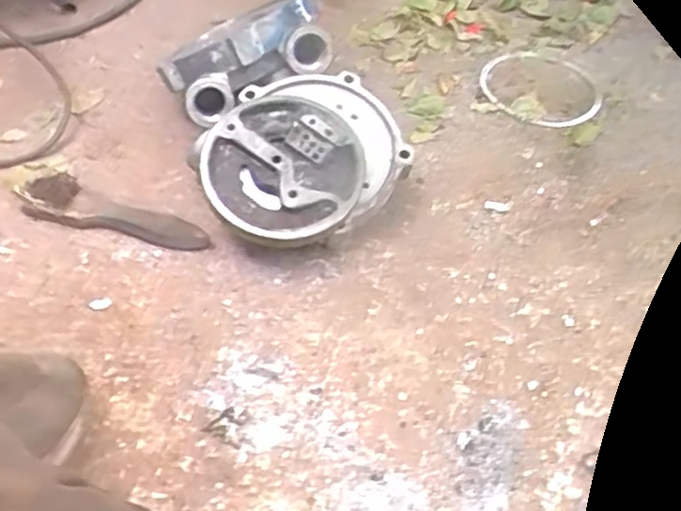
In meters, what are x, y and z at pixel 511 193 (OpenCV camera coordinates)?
(0.181, -0.065, 0.730)

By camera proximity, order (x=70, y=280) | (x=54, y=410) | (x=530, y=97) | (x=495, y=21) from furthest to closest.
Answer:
(x=495, y=21) → (x=530, y=97) → (x=70, y=280) → (x=54, y=410)

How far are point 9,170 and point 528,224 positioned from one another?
0.53 metres

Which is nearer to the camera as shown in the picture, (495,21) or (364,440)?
(364,440)

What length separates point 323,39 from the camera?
697 millimetres

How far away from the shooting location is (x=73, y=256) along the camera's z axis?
0.65 meters

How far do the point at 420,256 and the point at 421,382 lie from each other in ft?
0.45

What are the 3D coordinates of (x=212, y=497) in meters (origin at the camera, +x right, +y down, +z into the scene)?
(-0.096, 0.181, 0.517)

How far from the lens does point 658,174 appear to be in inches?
29.77

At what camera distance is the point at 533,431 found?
1.858ft

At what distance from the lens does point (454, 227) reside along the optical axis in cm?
70.3

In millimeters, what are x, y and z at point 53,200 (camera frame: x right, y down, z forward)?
(-276, -53, 662)

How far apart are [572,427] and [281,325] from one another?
26.3cm

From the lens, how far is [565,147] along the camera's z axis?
0.78 metres

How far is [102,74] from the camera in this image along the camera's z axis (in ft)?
2.78

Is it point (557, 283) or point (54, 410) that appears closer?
point (54, 410)

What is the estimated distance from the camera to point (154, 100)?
0.81 meters

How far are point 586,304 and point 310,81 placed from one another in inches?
13.65

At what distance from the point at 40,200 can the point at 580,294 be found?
0.52 m

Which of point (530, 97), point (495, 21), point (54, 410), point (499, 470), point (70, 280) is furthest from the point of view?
point (495, 21)

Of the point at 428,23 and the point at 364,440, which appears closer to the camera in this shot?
the point at 364,440

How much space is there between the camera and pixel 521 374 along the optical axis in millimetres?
599

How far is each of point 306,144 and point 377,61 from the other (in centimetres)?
29.6
